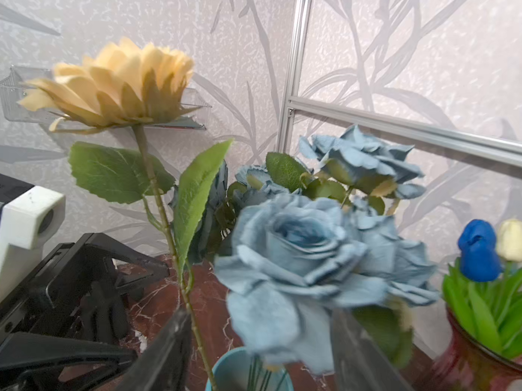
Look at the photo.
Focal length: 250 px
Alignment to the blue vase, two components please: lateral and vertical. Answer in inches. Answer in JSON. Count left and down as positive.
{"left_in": 1.0, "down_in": 6.5}
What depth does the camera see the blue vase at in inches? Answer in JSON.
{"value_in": 9.1}
